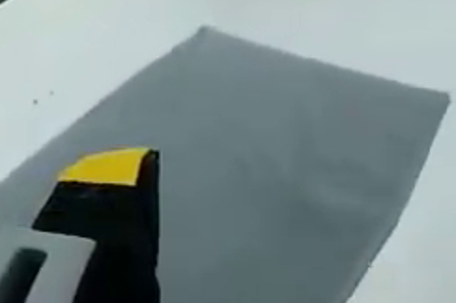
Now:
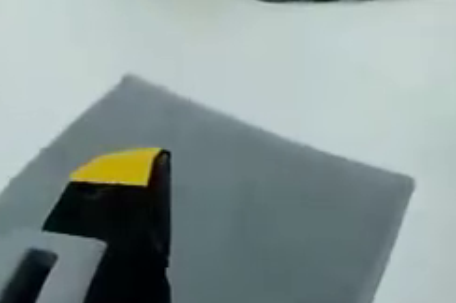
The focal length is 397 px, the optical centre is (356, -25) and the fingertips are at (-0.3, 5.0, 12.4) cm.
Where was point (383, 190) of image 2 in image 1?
[424, 105]
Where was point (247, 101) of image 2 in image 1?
[310, 45]
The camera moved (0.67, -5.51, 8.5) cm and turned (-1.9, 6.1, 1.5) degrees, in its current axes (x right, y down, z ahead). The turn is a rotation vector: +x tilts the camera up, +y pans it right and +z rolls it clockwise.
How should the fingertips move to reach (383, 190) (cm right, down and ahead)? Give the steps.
Same point in image 1: (424, 105)
Lens distortion: too large to triangulate
Depth by eye: about 26.4 cm
Right of the camera: about 2.0 cm
Down from the camera: about 16.0 cm
From the fingertips = (right, down, depth) - fingertips = (2.0, 16.0, 26.4) - (-0.3, 5.0, 12.4) = (2.3, 11.0, 14.0) cm
Between the fingers? no
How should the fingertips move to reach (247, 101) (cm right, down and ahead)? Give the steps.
Same point in image 1: (310, 45)
Lens distortion: too large to triangulate
Depth by eye: about 35.9 cm
Right of the camera: about -10.5 cm
Down from the camera: about 12.2 cm
From the fingertips = (right, down, depth) - fingertips = (-10.5, 12.2, 35.9) - (-0.3, 5.0, 12.4) = (-10.2, 7.2, 23.5) cm
Between the fingers? no
